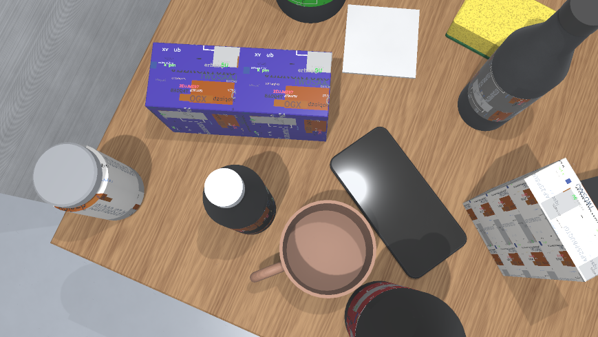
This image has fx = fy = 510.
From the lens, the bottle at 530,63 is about 41.9 cm away.
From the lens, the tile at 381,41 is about 59.5 cm away.
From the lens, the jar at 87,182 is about 45.0 cm away.
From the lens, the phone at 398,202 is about 55.6 cm away.
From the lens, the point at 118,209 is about 52.1 cm away.
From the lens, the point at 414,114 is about 58.1 cm away.
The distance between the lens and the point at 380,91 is 58.7 cm.
